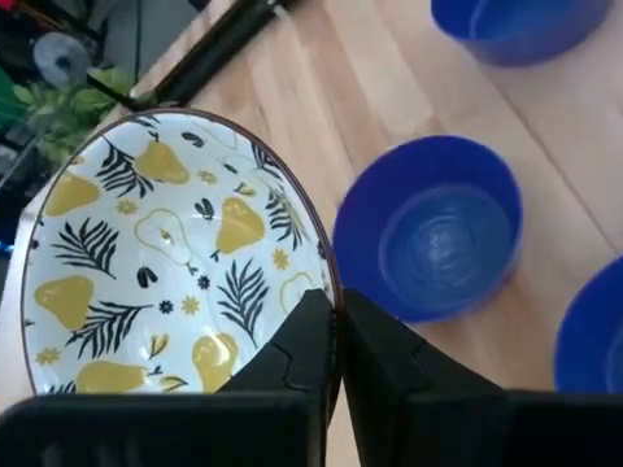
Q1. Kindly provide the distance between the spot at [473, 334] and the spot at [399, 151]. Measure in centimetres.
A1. 12.4

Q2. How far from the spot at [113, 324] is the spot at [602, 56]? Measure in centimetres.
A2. 31.4

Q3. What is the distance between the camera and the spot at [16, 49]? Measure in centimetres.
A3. 406.7

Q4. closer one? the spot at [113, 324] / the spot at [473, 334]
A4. spot at [113, 324]

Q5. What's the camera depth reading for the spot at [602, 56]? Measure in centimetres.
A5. 26.5

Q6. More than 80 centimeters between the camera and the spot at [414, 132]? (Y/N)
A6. N

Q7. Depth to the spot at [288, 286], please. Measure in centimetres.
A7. 13.5

